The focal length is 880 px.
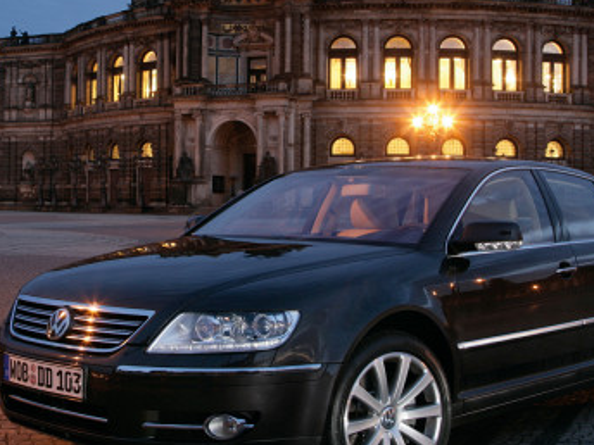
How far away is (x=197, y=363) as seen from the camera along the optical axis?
12.3 ft

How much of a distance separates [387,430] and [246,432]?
775mm

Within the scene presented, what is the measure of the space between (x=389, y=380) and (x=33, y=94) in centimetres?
6871

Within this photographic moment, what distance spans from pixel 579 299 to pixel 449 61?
52466 mm

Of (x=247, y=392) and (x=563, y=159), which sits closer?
(x=247, y=392)

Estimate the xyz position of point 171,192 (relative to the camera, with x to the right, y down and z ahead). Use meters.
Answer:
(-7.87, -1.89, 54.83)

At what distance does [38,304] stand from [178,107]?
51.2 metres

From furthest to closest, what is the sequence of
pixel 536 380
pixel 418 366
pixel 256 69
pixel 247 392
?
pixel 256 69
pixel 536 380
pixel 418 366
pixel 247 392

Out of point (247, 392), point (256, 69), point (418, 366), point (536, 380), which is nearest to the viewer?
point (247, 392)

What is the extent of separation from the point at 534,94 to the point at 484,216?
176ft

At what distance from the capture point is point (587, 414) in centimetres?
617

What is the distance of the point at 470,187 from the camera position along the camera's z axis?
17.5 ft

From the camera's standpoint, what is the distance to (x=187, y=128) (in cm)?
5467

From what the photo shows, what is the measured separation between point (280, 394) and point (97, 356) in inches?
33.0

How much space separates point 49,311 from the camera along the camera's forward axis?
4224 millimetres

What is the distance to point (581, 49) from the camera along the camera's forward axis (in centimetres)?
5779

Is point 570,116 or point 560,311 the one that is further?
point 570,116

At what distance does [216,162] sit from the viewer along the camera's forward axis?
55.0 m

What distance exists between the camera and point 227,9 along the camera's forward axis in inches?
2221

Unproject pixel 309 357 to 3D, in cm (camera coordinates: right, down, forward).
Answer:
(5, 58, 387)

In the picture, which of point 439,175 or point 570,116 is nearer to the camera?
point 439,175

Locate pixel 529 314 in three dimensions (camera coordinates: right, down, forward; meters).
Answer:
(1.30, 0.52, 5.18)

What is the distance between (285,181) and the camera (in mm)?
6111
